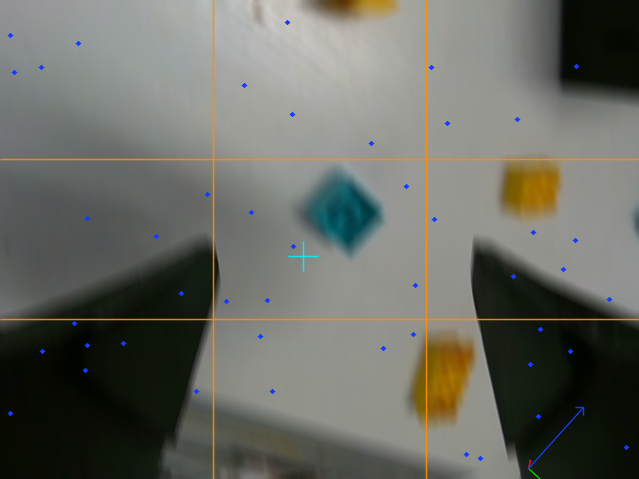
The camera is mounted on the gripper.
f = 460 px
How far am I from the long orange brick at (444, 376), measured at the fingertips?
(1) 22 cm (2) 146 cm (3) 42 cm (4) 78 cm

1

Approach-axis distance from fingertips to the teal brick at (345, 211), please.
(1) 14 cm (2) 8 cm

2

